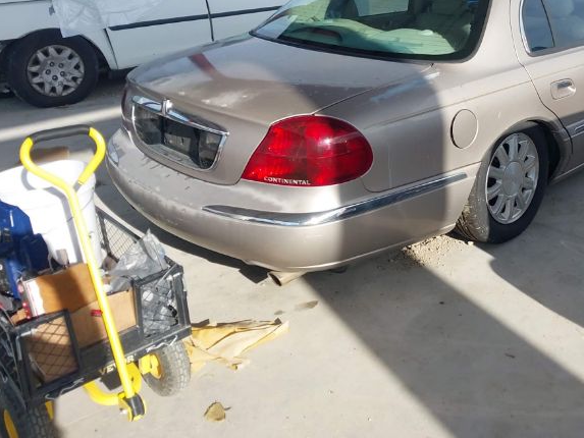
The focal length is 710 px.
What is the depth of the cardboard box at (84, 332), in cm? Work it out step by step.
Edge pixels: (29, 356), (135, 309)
Actual size ≈ 36.7 cm
Size in the image = sqrt((135 - 29)^2 + (356 - 309)^2) = 116 px
Depth = focal length * actual size / size in the image = 710 * 36.7 / 116 = 224.6 cm
